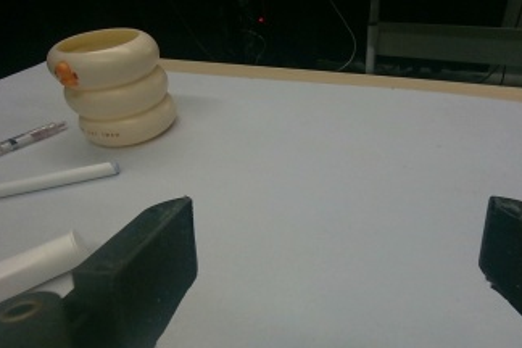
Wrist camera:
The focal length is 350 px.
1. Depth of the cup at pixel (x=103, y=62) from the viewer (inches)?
13
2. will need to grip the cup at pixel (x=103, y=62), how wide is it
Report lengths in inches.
4
